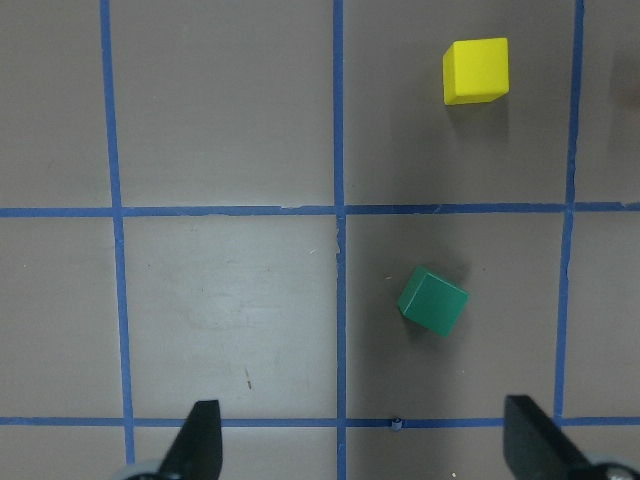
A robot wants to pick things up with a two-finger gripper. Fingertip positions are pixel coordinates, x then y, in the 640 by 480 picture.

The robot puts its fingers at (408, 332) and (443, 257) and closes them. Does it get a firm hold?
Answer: Yes

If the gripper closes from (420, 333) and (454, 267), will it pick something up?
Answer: Yes

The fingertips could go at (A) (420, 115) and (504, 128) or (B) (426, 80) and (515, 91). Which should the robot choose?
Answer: B

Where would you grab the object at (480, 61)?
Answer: [[439, 51], [502, 99]]

